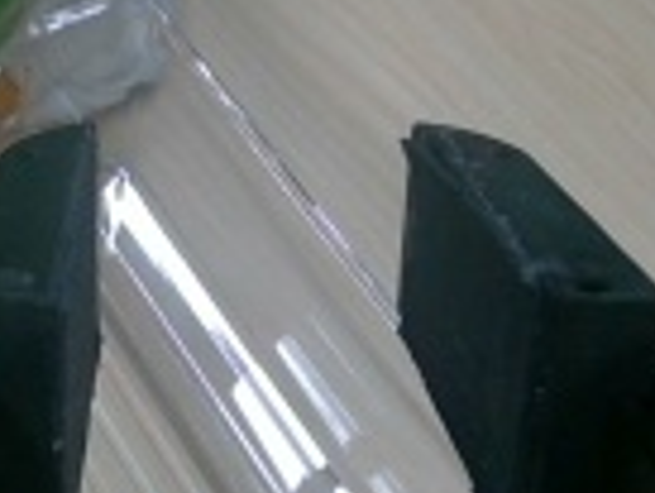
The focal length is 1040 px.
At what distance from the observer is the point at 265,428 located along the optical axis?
0.303 metres

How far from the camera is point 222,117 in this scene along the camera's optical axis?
35.1 centimetres

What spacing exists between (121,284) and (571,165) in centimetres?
16.5

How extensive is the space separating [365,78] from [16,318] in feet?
1.025

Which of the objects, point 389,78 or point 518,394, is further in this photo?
point 389,78

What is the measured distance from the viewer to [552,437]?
0.265ft

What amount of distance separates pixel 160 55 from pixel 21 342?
0.285 m

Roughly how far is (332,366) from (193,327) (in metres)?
0.043

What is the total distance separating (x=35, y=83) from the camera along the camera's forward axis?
0.315 m

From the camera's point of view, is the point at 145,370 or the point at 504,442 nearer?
the point at 504,442

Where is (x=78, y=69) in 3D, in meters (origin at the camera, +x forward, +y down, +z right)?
(0.319, -0.056, -0.079)

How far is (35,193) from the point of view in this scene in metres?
0.087

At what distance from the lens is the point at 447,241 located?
0.094 metres

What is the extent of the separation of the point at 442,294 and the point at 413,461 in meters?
0.222

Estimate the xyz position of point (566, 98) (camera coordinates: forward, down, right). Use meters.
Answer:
(0.393, -0.055, 0.085)

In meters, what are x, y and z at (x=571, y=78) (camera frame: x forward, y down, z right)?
(0.398, -0.063, 0.088)

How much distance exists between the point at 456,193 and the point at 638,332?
0.068ft

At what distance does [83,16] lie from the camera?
298 millimetres

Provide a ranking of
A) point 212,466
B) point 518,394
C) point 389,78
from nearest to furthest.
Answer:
point 518,394 → point 212,466 → point 389,78

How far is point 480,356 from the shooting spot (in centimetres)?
8.8

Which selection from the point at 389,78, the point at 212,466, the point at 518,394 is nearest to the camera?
the point at 518,394

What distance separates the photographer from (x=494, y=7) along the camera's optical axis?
40.8 centimetres

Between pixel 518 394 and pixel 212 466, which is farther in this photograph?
pixel 212 466
